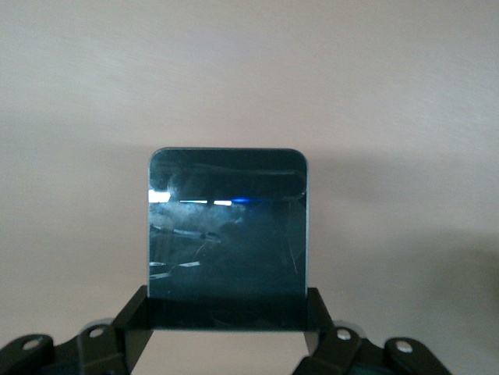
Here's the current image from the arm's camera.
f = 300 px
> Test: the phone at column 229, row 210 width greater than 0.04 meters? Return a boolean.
True
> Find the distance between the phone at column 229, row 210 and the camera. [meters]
Approx. 0.142 meters
